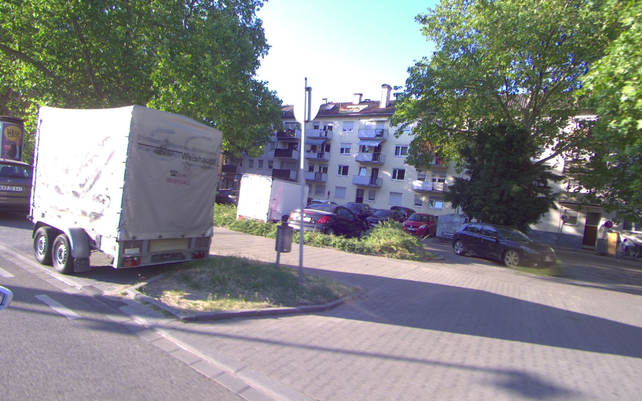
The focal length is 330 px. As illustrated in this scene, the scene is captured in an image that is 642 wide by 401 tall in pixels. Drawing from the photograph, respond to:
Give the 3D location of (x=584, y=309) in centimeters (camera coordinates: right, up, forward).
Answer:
(513, -189, 647)

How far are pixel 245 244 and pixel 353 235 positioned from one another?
5.02 meters

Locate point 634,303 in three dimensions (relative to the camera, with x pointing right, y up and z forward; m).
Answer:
(7.21, -2.09, 7.62)

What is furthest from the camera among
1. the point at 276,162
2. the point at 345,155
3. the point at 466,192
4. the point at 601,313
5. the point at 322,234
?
the point at 276,162

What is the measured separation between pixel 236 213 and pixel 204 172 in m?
9.04

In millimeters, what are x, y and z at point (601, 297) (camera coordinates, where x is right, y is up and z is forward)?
(6668, -2023, 7892)

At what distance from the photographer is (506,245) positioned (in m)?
11.9

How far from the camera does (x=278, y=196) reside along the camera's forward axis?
41.9 ft

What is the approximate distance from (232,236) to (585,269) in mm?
15582

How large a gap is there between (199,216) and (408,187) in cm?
3532

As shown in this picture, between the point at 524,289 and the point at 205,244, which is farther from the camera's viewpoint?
the point at 524,289

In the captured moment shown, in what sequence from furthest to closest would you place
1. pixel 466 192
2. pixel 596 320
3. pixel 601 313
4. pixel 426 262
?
pixel 466 192
pixel 426 262
pixel 601 313
pixel 596 320

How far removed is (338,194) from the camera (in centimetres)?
4338

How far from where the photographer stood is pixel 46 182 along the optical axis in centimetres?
569

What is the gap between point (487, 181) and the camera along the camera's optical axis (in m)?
20.4

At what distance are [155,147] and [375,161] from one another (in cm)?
3605

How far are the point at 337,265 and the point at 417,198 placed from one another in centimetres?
3208

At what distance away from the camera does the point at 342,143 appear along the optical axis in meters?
43.3

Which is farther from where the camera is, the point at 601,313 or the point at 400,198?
the point at 400,198

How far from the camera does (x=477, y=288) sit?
23.6ft

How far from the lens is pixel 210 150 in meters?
5.55

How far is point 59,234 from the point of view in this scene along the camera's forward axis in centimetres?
551

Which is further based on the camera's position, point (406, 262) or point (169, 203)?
point (406, 262)
